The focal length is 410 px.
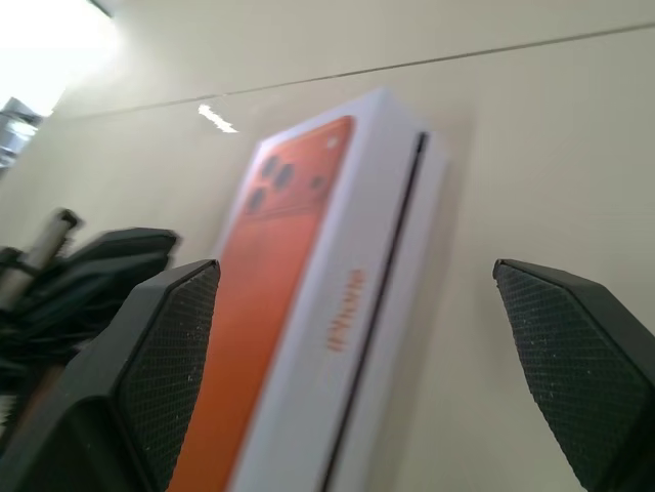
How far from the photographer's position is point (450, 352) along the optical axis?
14.7cm

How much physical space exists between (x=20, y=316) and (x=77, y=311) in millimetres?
27

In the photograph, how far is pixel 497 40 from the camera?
0.660ft

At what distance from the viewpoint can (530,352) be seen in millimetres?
87

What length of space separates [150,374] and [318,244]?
9.3 centimetres

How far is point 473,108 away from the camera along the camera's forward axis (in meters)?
0.19

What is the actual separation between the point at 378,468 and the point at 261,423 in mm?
47

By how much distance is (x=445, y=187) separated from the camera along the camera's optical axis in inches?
7.03

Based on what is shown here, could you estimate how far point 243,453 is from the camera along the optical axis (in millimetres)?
128

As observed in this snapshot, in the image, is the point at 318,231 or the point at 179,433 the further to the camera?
the point at 318,231

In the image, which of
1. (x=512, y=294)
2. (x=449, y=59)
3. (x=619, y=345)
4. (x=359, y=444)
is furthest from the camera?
(x=449, y=59)

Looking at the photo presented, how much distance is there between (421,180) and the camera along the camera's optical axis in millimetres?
173

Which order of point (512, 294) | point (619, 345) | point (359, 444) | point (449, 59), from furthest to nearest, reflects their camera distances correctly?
point (449, 59)
point (359, 444)
point (512, 294)
point (619, 345)

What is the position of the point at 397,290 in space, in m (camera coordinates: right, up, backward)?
(0.030, -0.018, -0.160)

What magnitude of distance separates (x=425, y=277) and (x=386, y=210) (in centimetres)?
3.2

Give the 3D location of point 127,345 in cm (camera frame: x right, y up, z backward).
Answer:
(-3.0, -1.5, -6.1)

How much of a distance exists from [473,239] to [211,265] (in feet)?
0.35

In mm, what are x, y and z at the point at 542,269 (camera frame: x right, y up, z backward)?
(49, -5, -89)

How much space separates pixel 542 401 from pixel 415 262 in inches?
3.51

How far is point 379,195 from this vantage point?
0.522 feet

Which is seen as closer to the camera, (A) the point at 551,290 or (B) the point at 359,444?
(A) the point at 551,290

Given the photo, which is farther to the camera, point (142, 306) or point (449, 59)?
point (449, 59)

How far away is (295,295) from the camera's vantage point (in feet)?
0.48
